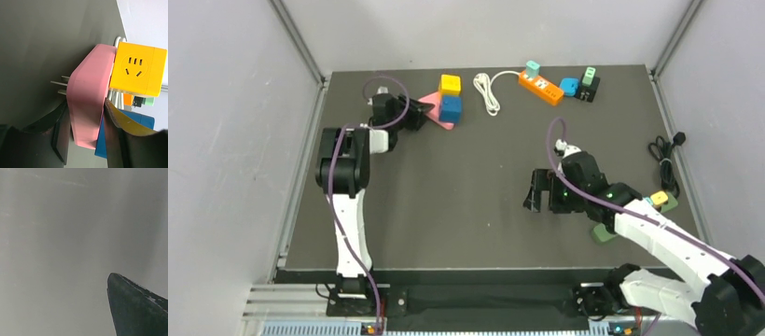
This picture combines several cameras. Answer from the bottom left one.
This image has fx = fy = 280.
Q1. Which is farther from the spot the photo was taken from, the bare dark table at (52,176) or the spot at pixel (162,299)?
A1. bare dark table at (52,176)

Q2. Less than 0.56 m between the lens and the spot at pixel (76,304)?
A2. Yes

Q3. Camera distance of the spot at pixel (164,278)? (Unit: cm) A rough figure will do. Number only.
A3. 22

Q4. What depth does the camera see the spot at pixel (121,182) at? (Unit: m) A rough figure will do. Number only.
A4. 0.21

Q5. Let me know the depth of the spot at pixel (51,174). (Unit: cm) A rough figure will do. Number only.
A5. 22

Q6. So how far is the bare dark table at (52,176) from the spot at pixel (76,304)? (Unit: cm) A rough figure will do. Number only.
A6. 11

